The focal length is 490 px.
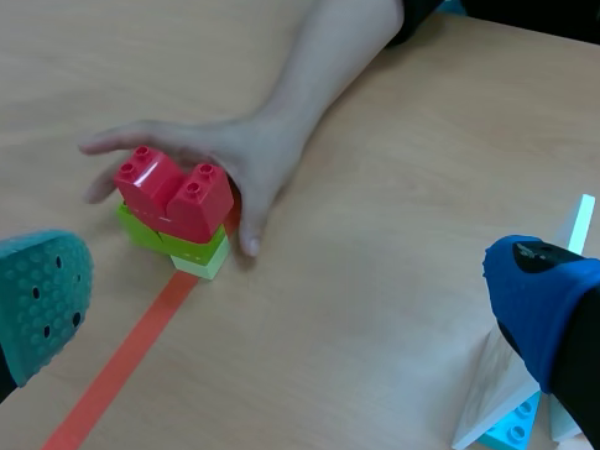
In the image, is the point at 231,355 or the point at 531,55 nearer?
the point at 231,355

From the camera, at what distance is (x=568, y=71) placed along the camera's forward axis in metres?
0.506

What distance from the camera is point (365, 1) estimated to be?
439mm

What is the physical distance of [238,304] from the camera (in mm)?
363

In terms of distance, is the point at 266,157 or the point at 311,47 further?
the point at 311,47

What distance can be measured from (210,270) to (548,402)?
0.833ft

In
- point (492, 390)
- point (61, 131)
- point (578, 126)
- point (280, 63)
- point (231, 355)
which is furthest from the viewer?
point (280, 63)

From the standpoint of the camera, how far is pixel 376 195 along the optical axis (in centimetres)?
41.8

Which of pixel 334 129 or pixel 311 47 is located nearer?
pixel 311 47

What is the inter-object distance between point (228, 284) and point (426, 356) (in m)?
0.156

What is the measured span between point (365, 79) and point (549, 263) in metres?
0.455

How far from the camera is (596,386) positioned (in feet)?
0.248

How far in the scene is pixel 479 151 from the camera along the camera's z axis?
44.3 cm

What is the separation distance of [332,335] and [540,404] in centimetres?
14.7

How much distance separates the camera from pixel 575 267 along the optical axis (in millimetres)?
83

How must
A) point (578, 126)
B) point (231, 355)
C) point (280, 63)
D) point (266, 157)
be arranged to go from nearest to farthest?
point (231, 355)
point (266, 157)
point (578, 126)
point (280, 63)

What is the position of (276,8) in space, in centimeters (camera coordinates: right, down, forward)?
(-2.8, -26.7, 60.5)

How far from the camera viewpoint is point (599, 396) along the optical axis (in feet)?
0.246

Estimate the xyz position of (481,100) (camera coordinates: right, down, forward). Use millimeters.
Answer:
(185, -127, 485)

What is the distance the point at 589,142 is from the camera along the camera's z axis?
44.2cm

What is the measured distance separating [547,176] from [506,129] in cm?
6.6

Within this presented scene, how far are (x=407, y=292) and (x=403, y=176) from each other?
118 millimetres

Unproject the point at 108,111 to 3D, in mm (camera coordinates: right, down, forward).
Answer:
(-193, -114, 506)
